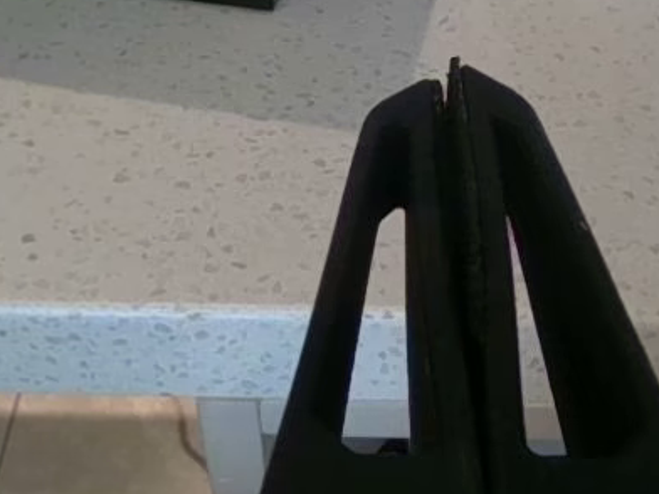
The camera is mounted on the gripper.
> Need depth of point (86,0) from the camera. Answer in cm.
37.4
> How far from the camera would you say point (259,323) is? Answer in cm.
28.4
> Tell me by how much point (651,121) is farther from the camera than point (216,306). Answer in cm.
4.5
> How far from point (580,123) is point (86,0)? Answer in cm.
17.6
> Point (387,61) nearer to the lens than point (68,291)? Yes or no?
no
